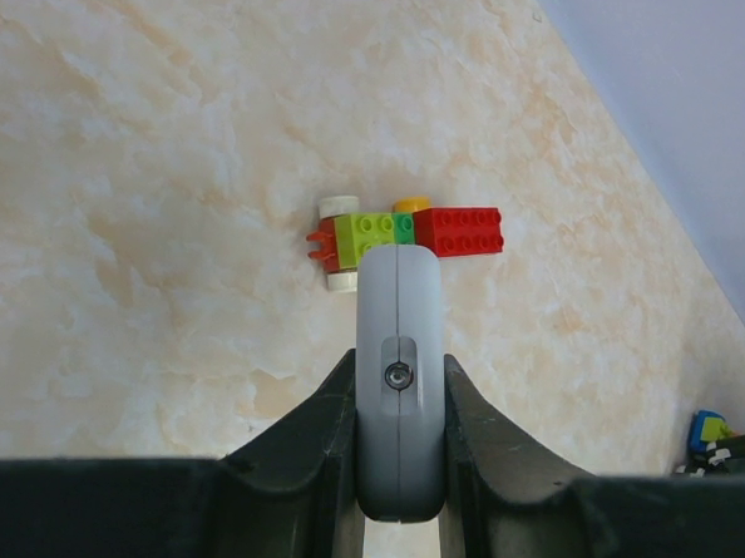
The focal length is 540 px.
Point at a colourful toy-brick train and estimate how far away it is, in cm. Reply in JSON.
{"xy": [459, 231], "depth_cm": 35.3}
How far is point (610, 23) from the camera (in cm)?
54.8
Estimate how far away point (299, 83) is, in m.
0.36
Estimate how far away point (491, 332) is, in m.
0.46
